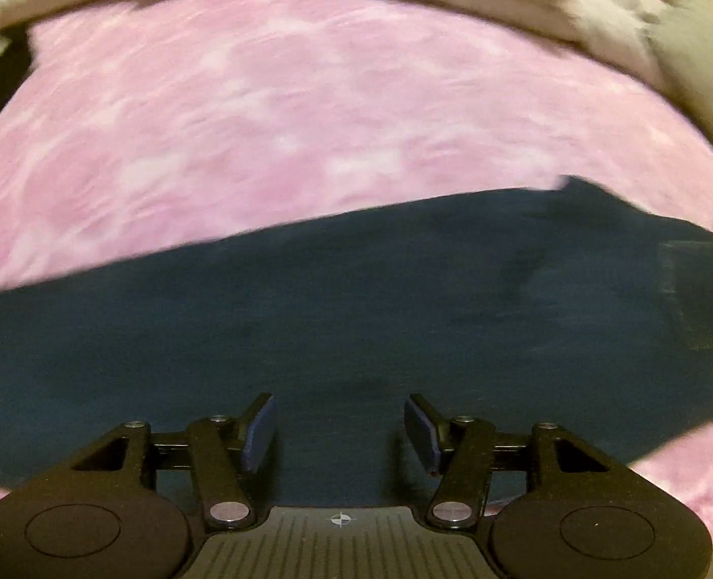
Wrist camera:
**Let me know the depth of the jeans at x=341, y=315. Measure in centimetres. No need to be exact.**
21

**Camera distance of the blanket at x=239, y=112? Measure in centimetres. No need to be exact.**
30

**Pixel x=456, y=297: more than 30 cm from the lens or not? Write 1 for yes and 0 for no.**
0

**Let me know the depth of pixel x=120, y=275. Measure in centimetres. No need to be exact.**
20

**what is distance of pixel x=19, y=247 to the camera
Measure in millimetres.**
209

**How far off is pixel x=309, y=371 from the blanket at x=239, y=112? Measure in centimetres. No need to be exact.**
24

